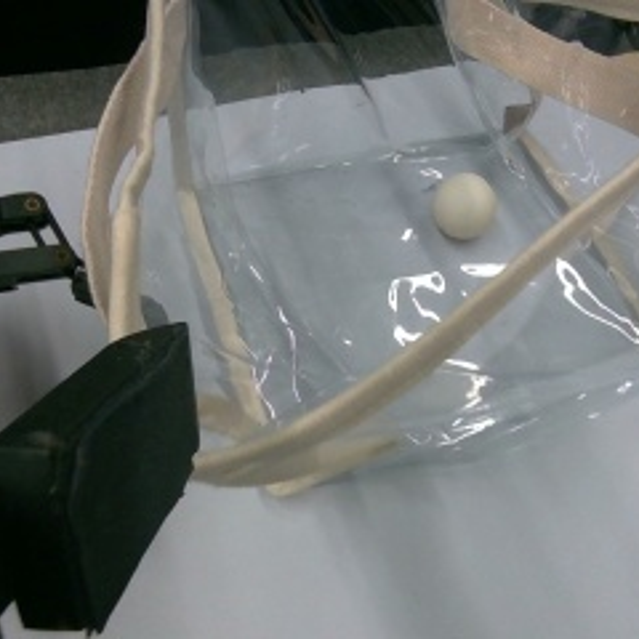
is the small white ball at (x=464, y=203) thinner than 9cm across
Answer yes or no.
yes
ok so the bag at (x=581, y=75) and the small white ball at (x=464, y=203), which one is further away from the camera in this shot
the small white ball
